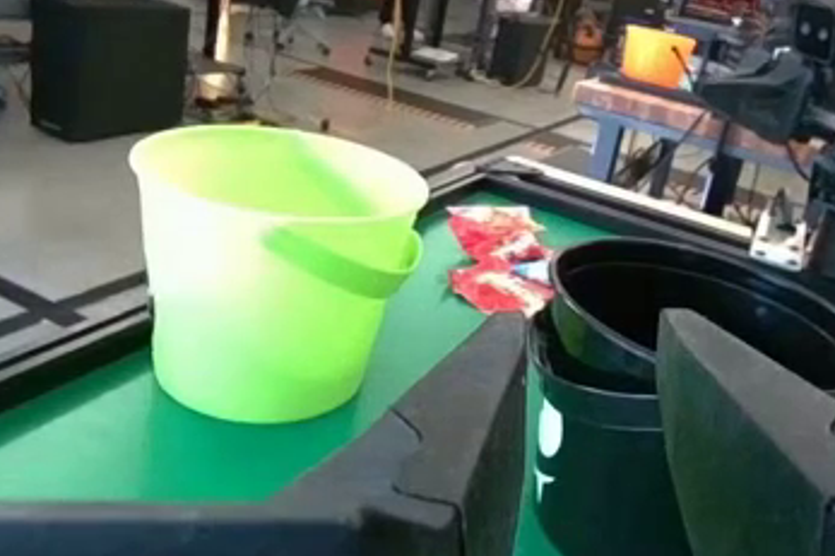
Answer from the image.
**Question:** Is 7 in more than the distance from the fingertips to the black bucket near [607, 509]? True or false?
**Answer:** False.

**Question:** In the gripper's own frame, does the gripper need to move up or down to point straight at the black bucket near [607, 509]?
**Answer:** Down.

